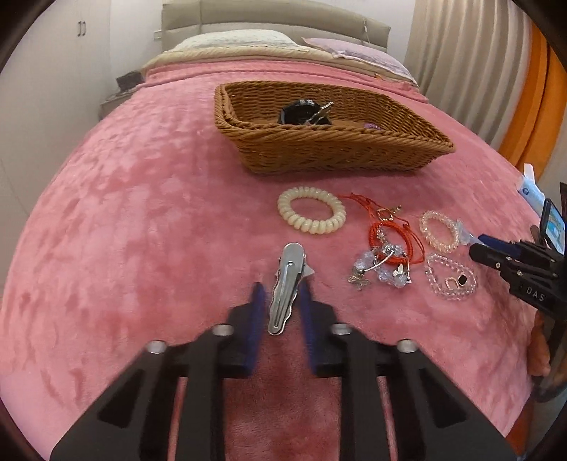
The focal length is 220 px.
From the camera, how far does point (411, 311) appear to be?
0.122m

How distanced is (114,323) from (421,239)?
0.243 metres

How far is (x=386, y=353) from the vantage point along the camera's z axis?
60 mm

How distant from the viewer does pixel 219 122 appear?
5.86 inches

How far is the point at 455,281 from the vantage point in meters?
0.141

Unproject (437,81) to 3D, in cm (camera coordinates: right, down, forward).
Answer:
(146.4, -145.7, 128.2)

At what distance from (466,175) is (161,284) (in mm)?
479

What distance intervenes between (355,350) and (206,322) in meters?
0.082

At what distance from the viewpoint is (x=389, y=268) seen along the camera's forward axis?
142 millimetres

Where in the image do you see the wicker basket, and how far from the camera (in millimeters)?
(319,153), 181 millimeters

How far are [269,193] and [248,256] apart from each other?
0.067 meters

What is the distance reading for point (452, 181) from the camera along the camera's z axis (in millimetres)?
259

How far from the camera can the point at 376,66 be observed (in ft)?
3.153

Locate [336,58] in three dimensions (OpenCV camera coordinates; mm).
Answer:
(293, -977, 892)

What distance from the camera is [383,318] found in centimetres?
11.8

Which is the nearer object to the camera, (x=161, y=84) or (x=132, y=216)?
(x=132, y=216)

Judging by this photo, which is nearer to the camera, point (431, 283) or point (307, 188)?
point (431, 283)

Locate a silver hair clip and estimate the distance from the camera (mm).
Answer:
[286,287], 114 mm

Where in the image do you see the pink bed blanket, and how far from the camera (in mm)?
(142, 213), 154 mm

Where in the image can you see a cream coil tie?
(312, 215)

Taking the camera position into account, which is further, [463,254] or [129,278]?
[463,254]
